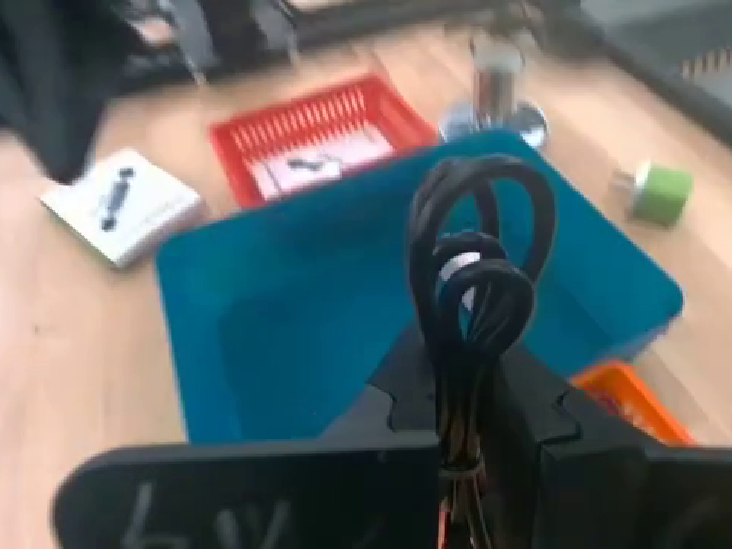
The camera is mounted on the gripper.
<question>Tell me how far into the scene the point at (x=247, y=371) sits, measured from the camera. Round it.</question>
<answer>~13 inches</answer>
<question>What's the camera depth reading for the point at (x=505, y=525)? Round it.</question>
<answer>~3 inches</answer>
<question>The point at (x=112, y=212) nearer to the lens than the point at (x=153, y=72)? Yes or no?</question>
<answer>yes</answer>
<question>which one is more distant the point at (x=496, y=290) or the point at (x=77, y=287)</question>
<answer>the point at (x=77, y=287)</answer>
